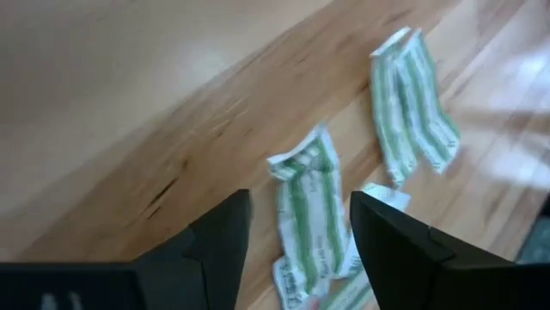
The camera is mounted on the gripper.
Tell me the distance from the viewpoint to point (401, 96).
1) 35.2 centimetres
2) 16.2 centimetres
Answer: 2)
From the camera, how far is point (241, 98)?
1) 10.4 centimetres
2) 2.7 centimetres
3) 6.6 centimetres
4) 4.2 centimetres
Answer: 1)
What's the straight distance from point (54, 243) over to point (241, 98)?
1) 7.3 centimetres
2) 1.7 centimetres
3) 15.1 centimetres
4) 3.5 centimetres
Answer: 1)
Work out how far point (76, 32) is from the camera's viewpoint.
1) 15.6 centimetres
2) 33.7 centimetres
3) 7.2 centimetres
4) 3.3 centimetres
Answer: 3)
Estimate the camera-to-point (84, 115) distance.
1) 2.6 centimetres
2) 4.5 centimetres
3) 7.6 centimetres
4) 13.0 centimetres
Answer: 3)
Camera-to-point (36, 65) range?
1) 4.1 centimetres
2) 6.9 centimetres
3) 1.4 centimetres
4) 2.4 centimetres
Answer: 2)
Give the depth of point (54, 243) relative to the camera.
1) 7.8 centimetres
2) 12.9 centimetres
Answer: 1)
